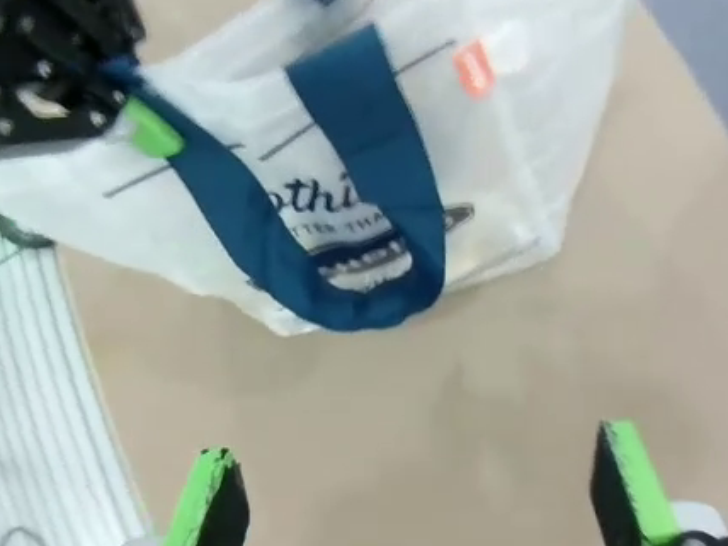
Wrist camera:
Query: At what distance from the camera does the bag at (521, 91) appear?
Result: 314 mm
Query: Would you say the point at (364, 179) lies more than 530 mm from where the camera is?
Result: nope
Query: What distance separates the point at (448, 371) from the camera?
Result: 477 mm
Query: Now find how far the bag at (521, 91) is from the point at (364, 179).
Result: 102 mm
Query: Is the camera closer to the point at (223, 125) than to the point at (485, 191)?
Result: yep
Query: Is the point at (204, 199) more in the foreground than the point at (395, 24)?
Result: nope
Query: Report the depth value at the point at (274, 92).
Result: 250 mm
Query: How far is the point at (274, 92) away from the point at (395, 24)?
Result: 59 mm
